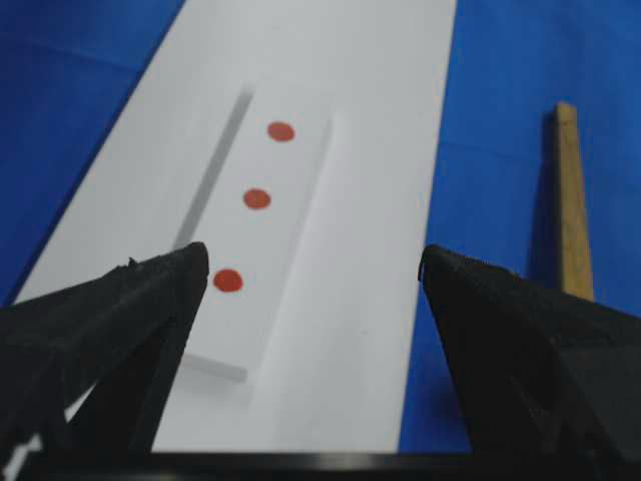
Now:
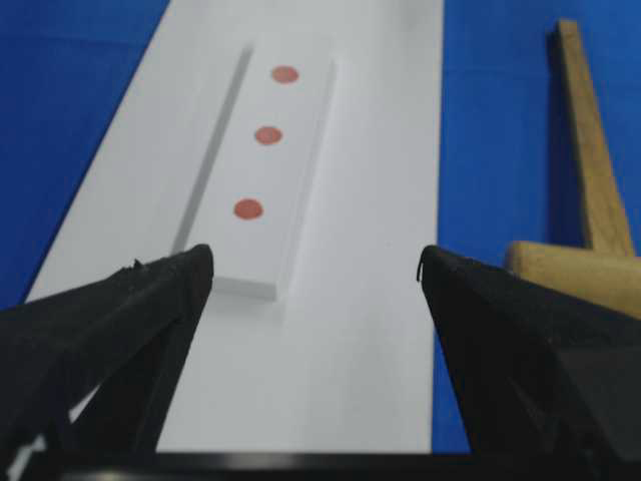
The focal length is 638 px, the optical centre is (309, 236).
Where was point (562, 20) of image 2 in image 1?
[561, 104]
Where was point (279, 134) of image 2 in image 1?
[268, 199]
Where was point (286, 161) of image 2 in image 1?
[272, 230]
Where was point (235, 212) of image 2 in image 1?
[215, 284]
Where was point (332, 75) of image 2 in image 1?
[327, 134]
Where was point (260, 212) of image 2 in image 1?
[240, 286]
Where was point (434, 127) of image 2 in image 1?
[423, 206]
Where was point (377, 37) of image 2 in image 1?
[377, 97]
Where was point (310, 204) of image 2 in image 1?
[291, 277]
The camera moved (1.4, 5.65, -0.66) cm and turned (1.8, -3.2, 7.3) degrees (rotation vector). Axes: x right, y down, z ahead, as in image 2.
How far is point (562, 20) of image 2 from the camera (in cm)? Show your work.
Match in image 1: (561, 104)
Lens distortion: small
Corrected for the turn = (561, 104) rotated by (-1.8, 3.2, -7.3) degrees = (583, 88)
Disparity in y = 88 − 20 = 68 px
Pixels from centre = 88 − 236 = -148 px
Depth = (focal length × move down − pixels from centre × move ahead) ÷ disparity = (638 × 5.65 − (-148) × (-0.66)) ÷ 68 = (3604.7 − 97.68) ÷ 68 = 3507.02 ÷ 68 = 51.6 cm
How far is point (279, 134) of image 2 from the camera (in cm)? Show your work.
Match in image 1: (268, 199)
Lens distortion: small
Corrected for the turn = (268, 199) rotated by (-1.8, 3.2, -7.3) degrees = (301, 222)
Disparity in y = 222 − 134 = 88 px
Pixels from centre = 222 − 236 = -14 px
Depth = (focal length × move down − pixels from centre × move ahead) ÷ disparity = (638 × 5.65 − (-14) × (-0.66)) ÷ 88 = (3604.7 − 9.24) ÷ 88 = 3595.46 ÷ 88 = 40.9 cm
